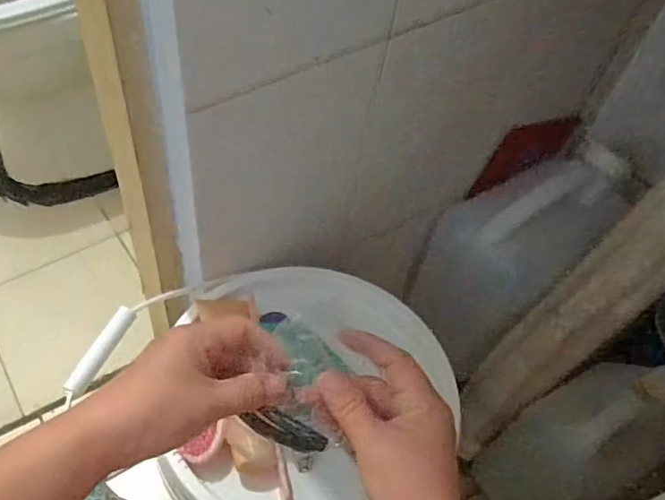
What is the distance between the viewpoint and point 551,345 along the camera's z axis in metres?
0.767

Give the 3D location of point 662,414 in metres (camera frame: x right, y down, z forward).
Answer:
(0.374, 0.199, 0.717)

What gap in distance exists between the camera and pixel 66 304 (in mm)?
1012

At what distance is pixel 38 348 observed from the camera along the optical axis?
0.950 metres

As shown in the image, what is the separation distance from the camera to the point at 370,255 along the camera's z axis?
78.4 centimetres

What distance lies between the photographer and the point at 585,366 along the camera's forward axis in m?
0.765

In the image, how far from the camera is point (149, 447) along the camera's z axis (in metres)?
0.279

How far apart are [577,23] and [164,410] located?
0.710 meters

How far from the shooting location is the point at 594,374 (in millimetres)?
756

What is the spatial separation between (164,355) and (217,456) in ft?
0.711

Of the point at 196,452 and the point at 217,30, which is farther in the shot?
the point at 196,452

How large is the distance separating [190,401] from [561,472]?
61.1 cm

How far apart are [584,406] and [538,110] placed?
0.390m

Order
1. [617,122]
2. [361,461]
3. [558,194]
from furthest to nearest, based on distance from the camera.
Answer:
[617,122] → [558,194] → [361,461]

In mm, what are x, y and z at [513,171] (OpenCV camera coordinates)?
(236, -100, 847)

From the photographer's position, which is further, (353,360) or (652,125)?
(652,125)

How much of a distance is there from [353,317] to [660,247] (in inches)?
14.36

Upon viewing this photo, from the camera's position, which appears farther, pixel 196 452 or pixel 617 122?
pixel 617 122

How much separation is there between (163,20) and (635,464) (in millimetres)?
692

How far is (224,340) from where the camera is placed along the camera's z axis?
0.335m

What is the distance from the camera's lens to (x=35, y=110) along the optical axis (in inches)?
44.42

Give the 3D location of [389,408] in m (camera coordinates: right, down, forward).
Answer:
(0.031, 0.097, 0.342)

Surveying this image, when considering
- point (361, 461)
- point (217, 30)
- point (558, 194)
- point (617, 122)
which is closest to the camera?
point (361, 461)
